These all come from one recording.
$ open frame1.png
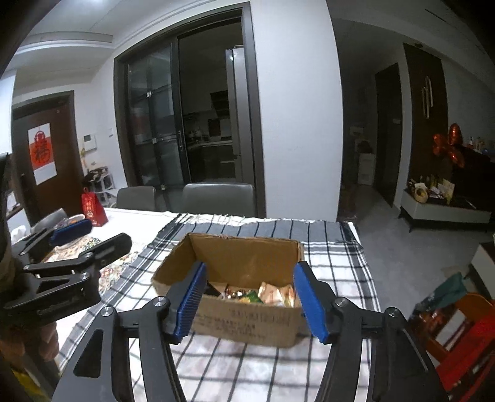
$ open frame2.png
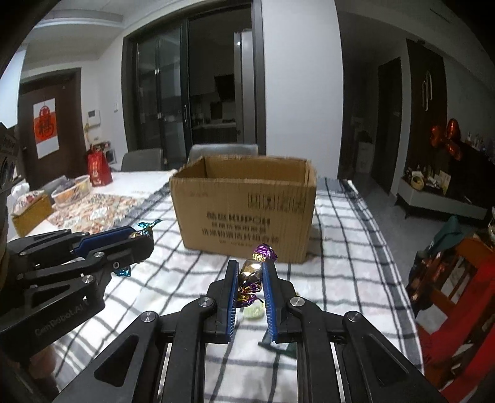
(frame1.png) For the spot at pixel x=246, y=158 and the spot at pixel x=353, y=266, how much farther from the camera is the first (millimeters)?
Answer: 1122 mm
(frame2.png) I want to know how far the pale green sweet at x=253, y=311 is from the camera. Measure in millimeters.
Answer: 234 mm
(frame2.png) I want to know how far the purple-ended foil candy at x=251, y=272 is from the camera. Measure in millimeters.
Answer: 118 mm
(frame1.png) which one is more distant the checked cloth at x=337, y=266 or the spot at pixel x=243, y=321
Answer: the checked cloth at x=337, y=266
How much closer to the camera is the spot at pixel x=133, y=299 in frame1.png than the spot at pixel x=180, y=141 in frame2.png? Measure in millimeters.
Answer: 1332 mm
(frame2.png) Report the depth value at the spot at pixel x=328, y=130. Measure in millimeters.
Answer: 1256 mm
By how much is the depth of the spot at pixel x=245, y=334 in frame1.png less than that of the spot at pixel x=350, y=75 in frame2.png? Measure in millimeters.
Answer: 2178 mm
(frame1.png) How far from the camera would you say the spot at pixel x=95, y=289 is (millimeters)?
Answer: 79 mm
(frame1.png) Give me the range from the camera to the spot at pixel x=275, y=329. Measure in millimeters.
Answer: 240 mm
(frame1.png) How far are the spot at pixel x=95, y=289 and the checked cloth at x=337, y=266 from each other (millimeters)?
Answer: 509 mm
